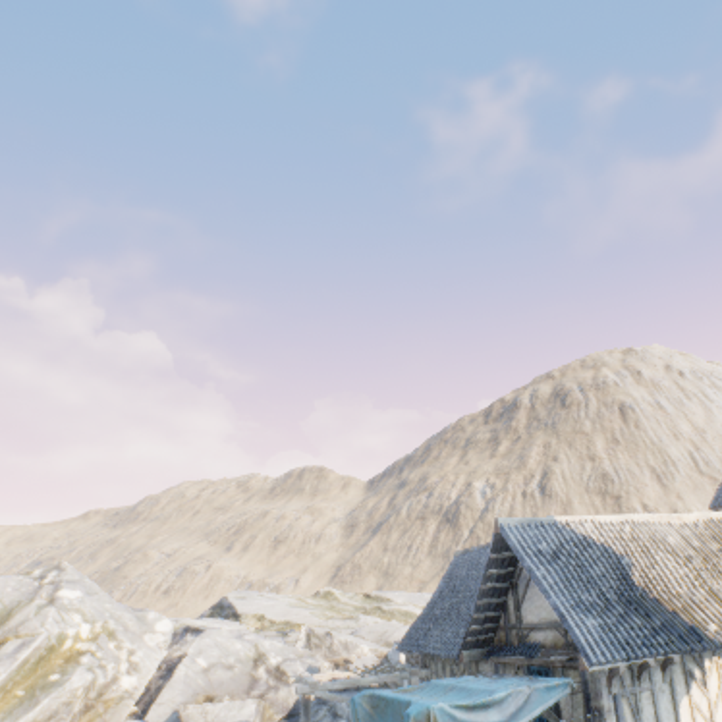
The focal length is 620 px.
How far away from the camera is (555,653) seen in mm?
11919

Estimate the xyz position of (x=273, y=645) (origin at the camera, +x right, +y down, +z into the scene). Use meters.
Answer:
(-3.47, 11.72, 24.68)

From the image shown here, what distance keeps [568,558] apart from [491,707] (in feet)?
12.5

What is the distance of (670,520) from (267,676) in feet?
53.2

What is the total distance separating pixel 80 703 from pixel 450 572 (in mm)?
12133

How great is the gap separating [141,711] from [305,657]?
6907 mm

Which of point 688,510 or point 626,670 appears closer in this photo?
point 626,670

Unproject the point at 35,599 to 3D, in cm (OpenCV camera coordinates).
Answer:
(-1094, 840, 2238)

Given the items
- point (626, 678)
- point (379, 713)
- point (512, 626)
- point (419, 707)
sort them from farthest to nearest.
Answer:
point (512, 626) → point (379, 713) → point (626, 678) → point (419, 707)

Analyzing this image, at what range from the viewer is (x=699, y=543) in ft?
46.4

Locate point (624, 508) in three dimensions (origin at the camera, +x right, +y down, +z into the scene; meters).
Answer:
(32.39, 18.29, 69.95)

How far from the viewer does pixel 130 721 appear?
59.6 ft

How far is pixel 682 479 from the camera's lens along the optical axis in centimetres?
7232

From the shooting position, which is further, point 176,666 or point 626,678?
point 176,666

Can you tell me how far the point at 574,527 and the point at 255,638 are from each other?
16175 millimetres

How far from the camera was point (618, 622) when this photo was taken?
10959 mm

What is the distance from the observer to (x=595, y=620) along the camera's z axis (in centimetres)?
1088

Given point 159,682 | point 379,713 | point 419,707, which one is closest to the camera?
point 419,707

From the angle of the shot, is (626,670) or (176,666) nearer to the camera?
(626,670)

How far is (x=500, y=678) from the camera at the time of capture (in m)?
11.8

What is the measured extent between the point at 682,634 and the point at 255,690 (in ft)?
54.7

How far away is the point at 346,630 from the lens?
31.6m

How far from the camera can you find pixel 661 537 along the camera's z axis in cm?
1399
